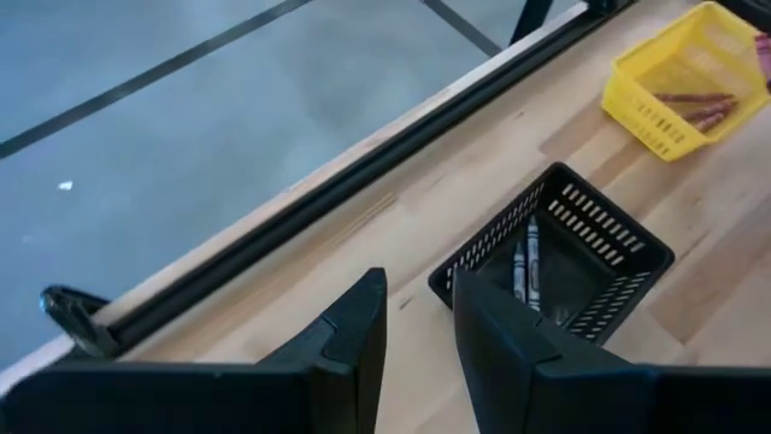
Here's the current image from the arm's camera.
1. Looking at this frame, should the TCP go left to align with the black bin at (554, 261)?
No.
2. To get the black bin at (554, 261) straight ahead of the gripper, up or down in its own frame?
In the end effector's frame, the vertical direction toward the black bin at (554, 261) is down.
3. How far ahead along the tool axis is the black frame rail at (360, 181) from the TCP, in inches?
The black frame rail at (360, 181) is 10.1 in ahead.
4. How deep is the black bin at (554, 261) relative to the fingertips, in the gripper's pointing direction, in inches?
Around 8.2 in forward.
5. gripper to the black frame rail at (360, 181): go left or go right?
Confirmed: left.
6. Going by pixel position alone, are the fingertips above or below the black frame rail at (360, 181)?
The fingertips appear below the black frame rail at (360, 181) in the image.
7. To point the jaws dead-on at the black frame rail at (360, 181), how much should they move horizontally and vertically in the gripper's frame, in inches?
To line the gripper up with the black frame rail at (360, 181) in its own frame, it should move 1.4 in left and 1.4 in down.
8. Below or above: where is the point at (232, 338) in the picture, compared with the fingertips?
In the picture, the point at (232, 338) is below the fingertips.
